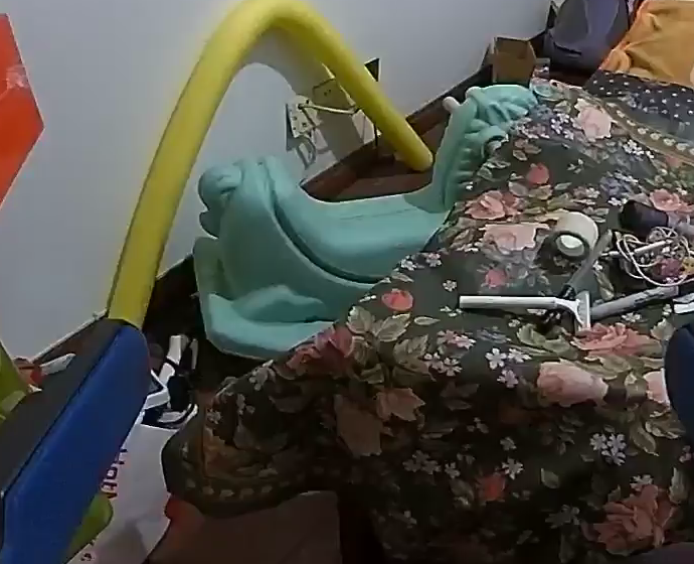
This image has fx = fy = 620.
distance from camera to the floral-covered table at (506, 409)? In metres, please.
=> 0.421 metres
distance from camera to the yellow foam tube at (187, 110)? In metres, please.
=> 0.937 metres
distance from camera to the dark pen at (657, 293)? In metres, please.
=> 0.462 metres
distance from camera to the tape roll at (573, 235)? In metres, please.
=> 0.484 metres
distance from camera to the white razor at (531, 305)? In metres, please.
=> 0.466 metres
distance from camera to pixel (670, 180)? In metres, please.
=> 0.641 metres
